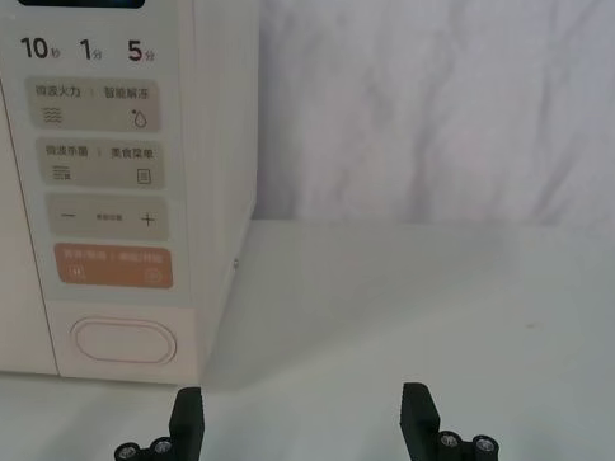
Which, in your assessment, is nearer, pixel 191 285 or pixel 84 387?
pixel 191 285

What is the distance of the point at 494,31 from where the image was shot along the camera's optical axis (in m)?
0.538

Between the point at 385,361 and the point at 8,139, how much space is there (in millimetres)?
251

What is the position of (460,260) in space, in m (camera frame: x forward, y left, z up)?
(0.464, -0.139, -0.028)

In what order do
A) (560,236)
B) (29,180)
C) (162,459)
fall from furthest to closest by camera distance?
1. (560,236)
2. (29,180)
3. (162,459)

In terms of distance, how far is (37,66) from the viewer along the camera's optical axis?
8.00 inches

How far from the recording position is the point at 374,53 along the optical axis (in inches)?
21.27

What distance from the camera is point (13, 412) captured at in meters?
0.263

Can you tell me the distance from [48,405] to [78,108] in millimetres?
169

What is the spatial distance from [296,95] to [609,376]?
1.276 ft

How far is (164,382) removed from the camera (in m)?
0.276

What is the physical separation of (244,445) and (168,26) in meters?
0.205

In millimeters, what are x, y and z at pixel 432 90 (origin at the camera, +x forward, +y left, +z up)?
(558, -137, 153)

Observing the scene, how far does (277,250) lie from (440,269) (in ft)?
0.476

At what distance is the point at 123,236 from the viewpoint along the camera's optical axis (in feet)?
0.774

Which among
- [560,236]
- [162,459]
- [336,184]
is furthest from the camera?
[336,184]

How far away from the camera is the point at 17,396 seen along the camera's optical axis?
0.898 feet

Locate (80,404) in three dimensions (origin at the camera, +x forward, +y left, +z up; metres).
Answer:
(0.273, 0.128, -0.098)

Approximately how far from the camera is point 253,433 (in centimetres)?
26.5

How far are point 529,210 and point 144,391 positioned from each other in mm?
504

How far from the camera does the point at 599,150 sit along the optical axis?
591 millimetres

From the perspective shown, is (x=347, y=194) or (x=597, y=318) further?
(x=347, y=194)

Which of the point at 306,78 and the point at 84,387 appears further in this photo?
the point at 306,78
